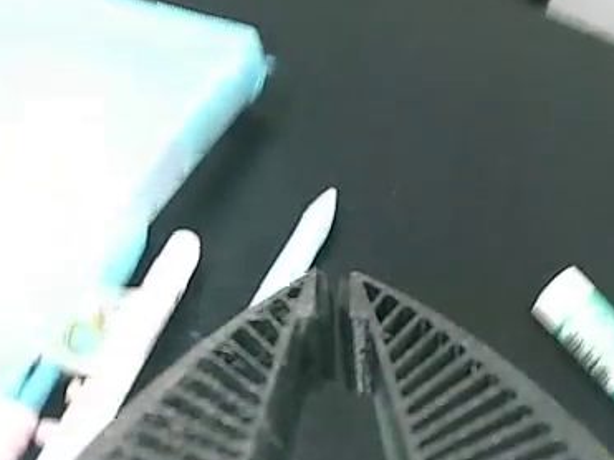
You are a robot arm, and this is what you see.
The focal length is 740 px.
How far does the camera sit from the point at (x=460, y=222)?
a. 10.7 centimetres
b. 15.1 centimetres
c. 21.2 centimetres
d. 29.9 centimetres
d
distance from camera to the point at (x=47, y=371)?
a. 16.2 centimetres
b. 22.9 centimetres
b
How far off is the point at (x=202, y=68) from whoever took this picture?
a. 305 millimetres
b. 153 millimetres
a
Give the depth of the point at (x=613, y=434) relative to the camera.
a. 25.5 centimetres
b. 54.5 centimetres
a
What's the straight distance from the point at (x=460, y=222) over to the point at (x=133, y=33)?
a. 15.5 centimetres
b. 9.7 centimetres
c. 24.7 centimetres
a
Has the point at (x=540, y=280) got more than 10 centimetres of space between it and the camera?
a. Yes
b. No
a
